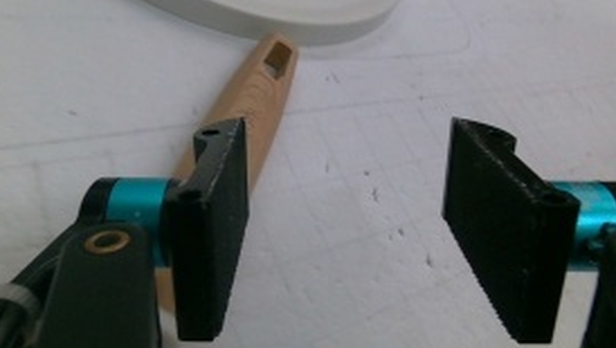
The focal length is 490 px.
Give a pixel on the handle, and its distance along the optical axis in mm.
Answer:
[259, 93], 162 mm

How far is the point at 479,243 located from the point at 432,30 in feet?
0.68

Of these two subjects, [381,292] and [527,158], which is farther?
[527,158]

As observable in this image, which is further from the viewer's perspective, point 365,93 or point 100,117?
point 365,93

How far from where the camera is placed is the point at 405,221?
0.18 meters

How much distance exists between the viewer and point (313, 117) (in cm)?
19.1

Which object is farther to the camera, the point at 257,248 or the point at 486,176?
the point at 257,248

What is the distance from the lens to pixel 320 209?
168 mm

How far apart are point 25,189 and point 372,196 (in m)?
0.11

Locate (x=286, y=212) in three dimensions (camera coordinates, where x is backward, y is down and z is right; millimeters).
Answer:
(-161, 12, -7)

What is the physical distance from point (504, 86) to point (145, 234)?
0.25 metres

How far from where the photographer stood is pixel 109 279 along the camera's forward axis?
6.1 centimetres

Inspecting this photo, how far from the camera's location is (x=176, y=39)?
0.593ft

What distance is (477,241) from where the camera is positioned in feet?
0.30

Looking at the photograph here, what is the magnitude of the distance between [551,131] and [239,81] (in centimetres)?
18.6

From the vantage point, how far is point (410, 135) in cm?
21.0

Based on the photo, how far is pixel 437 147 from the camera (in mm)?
215

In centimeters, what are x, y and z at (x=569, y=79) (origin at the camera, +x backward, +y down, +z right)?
(-31.2, -6.1, 16.9)
